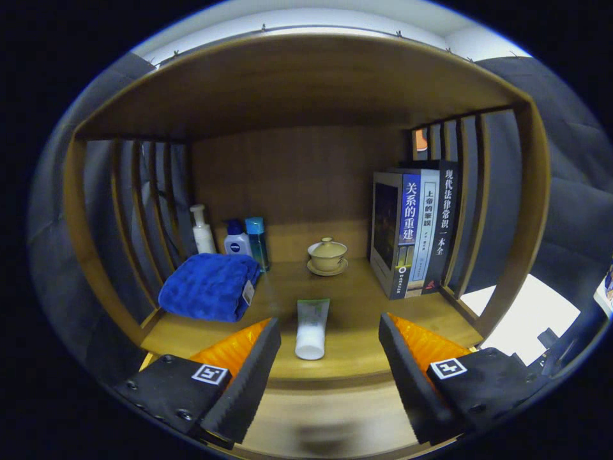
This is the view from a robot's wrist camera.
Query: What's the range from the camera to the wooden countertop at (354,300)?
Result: around 36.3 cm
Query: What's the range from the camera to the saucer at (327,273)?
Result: around 45.1 cm
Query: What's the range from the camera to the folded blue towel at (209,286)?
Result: around 33.7 cm
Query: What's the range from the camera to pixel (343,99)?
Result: around 26.9 cm
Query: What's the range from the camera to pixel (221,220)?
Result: around 51.8 cm
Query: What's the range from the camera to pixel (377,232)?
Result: around 43.8 cm
